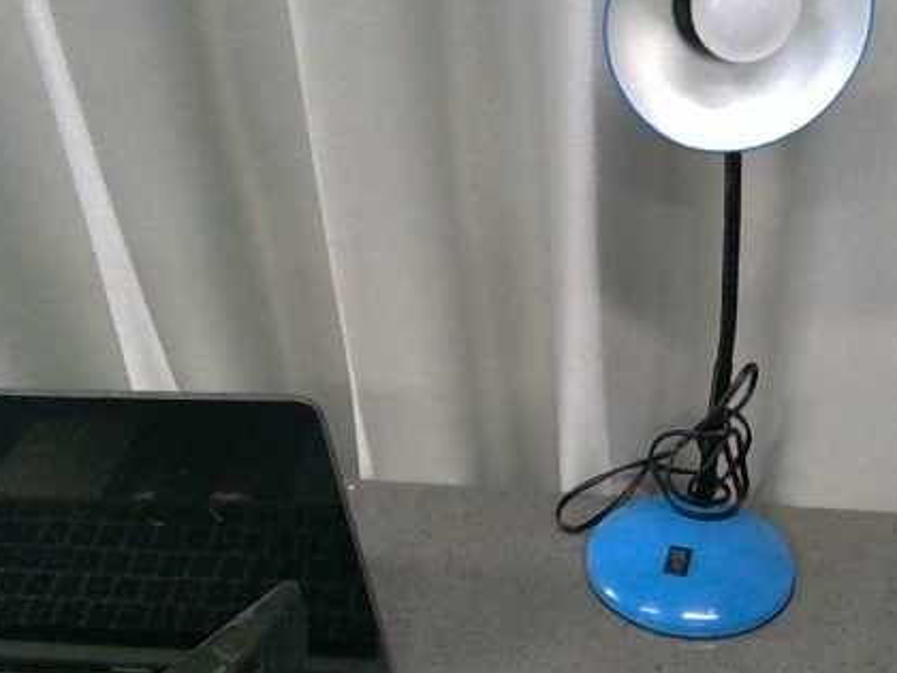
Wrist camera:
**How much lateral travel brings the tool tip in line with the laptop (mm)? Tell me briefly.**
Approximately 232 mm to the left.

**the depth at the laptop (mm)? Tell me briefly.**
The depth is 415 mm.

